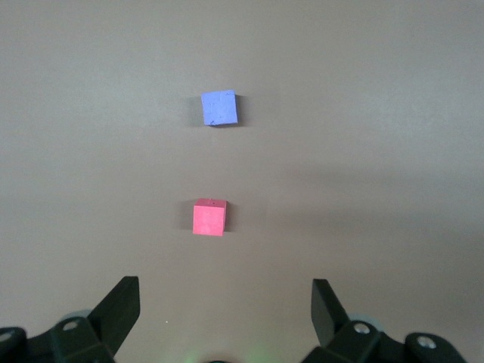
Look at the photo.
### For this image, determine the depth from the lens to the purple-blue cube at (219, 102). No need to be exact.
~54 cm

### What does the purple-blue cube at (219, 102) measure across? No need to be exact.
~6 cm

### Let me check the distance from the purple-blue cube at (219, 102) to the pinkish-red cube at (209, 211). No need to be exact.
~21 cm

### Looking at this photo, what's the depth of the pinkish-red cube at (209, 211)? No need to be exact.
~58 cm

